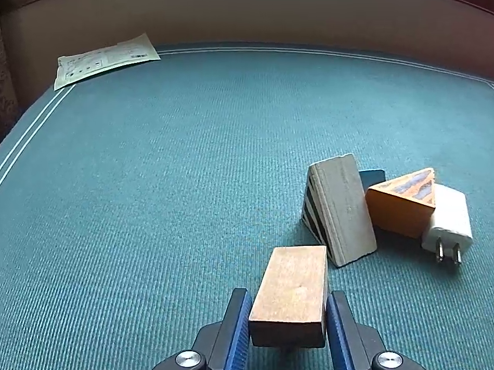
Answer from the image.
If the picture were flipped upside down, would the grey wedge be below the brown wooden block at pixel <293, 289>?
Answer:
Yes
In OpenGL-style texture coordinates with v = 0 at the bottom of the image, which has the greater v, the brown wooden block at pixel <293, 289> or the grey wedge?
Answer:
The grey wedge
Which way in the image would the grey wedge need to slide to cover the white plug charger, right or left?
Answer:
Right
If this image had been mistakenly mirrored left-to-right, on which side of the white plug charger would the grey wedge appear, left or right?
Answer:
Right
Which direction, left or right as seen in the image, should the brown wooden block at pixel <293, 289> be nudged to get it closer to the orange triangular block at pixel <403, 201>?
Answer:
Right
To set a sponge in the opposite half of the image from the orange triangular block at pixel <403, 201>, should the robot put it in the right or left half?
Answer:
Left
